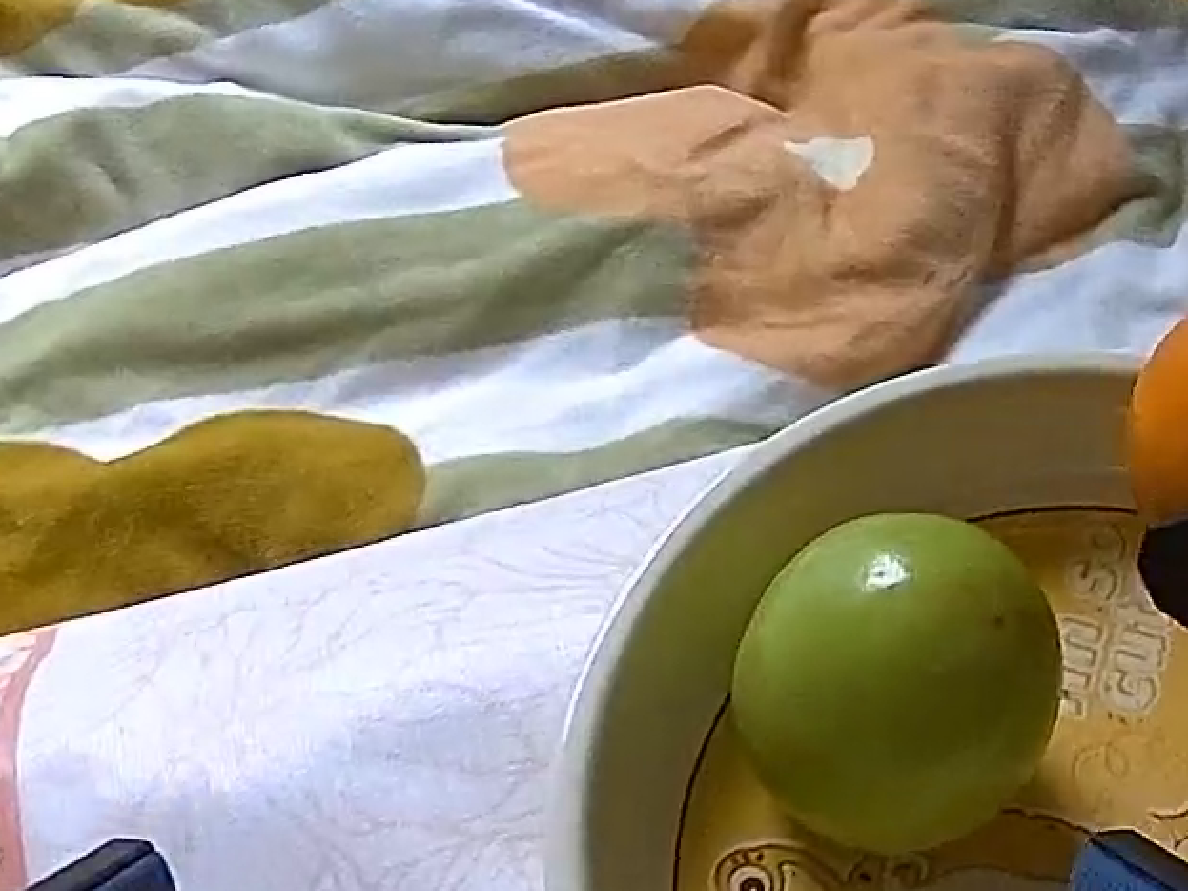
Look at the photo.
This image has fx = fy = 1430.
[request] Find the depth of the green apple.
[reply] About 21.1 cm.
[request] Could you tell me the width of the green apple?
[reply] About 5.3 cm.
